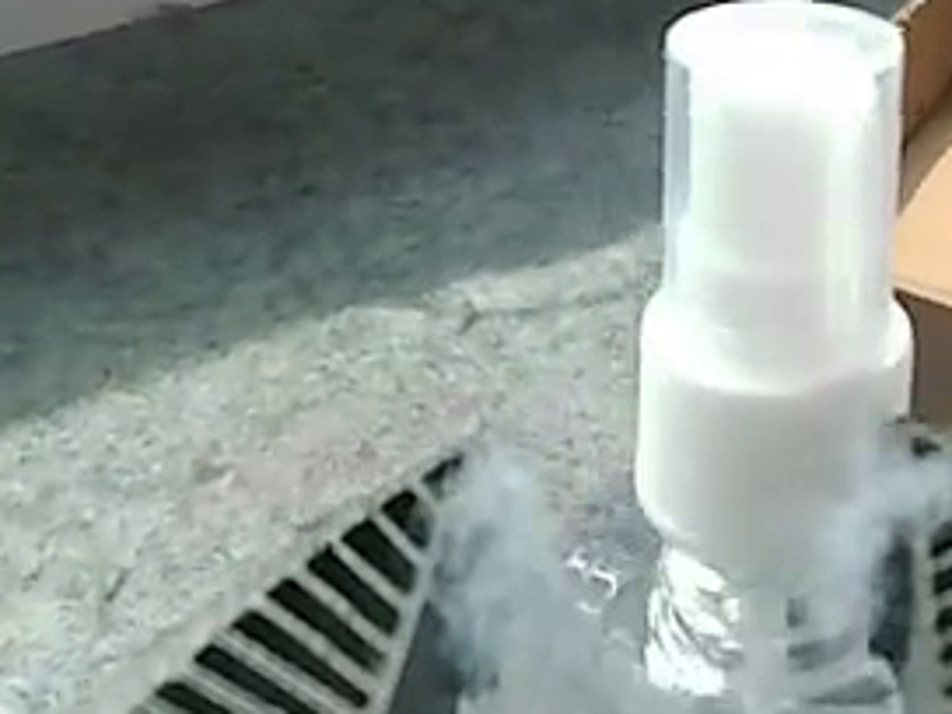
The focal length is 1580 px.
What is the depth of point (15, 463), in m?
0.340
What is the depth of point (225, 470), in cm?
33.9
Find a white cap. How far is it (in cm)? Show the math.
Position in the image: (778, 341)
Opposite edges: (766, 584), (792, 0)
Size in pixels = √((792 − 766)² + (584 − 0)²) = 585 px
Real size ≈ 4.6 cm
Depth = focal length × real size ÷ size in pixels = 1580 × 4.6 ÷ 585 = 12.4 cm
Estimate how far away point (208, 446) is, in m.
0.345
